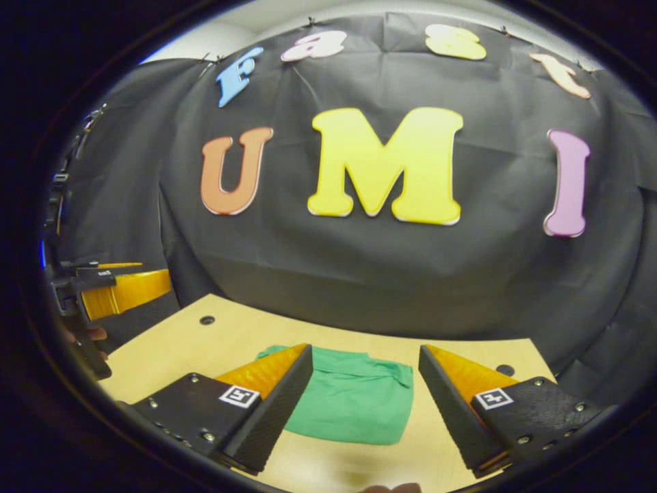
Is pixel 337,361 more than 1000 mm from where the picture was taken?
No.

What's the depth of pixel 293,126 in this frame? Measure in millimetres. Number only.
500

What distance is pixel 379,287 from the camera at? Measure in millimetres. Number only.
498

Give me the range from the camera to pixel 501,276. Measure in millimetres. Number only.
377

